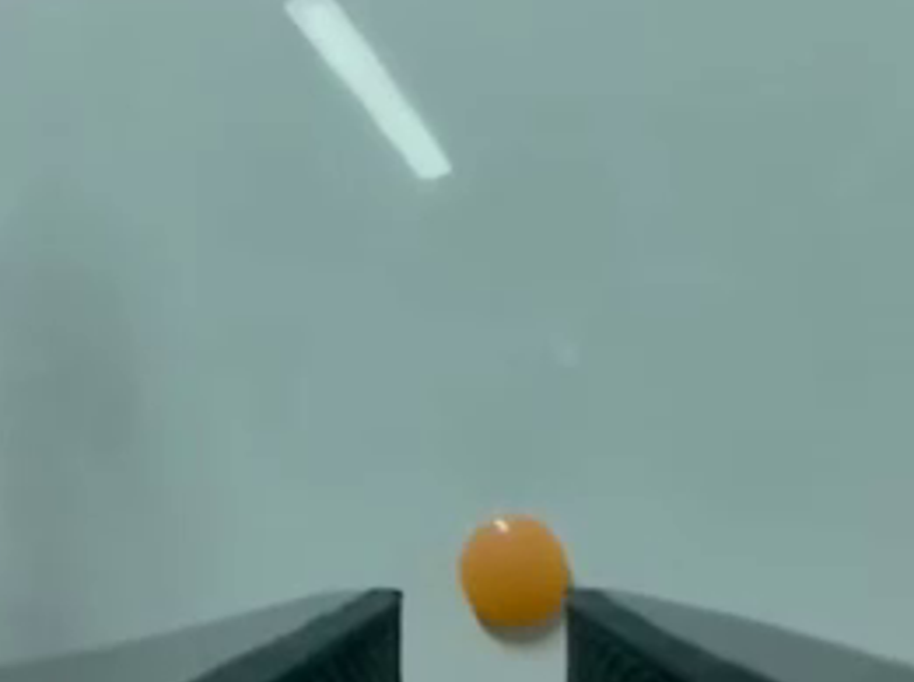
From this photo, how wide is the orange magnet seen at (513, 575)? Roughly 30 mm.
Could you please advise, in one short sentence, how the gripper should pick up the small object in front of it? Center the fingers on either side of it and close them slowly so that it doesn't slip or roll away.
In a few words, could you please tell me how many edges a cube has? Twelve edges.
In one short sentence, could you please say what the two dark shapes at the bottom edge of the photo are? They appear to be the two fingers of the gripper.
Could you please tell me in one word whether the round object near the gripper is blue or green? Neither.
